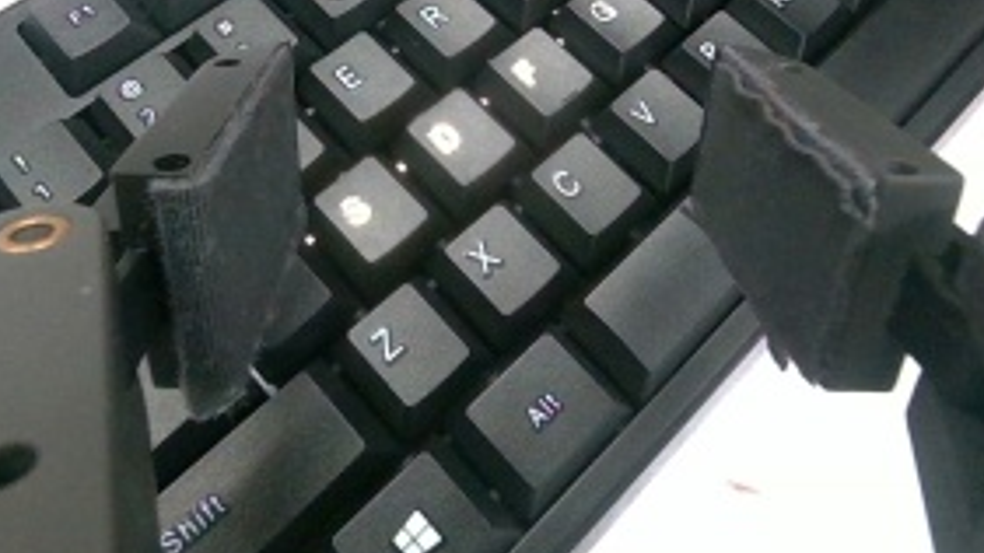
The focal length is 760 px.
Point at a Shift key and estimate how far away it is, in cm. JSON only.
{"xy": [295, 460], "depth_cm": 10.1}
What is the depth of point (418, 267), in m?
0.117
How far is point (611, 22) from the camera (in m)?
0.133
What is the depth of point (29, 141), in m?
0.118
